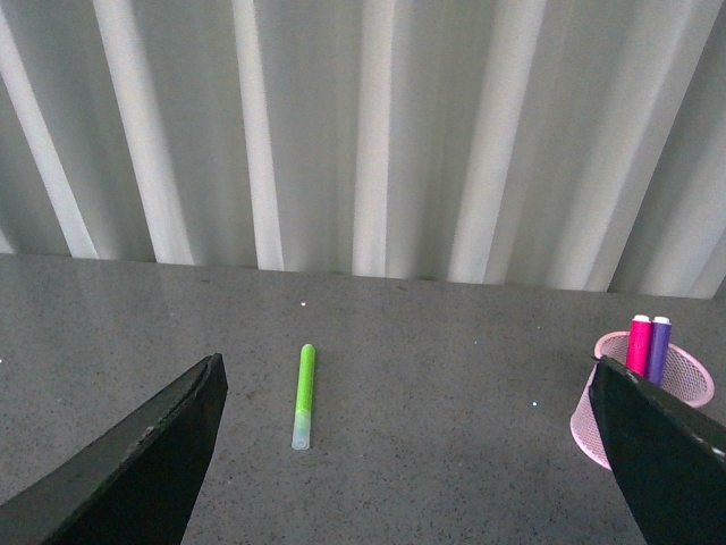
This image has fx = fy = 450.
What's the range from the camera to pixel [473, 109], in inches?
22.4in
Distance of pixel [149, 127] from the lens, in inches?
22.5in
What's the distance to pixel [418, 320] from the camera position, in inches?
23.5in
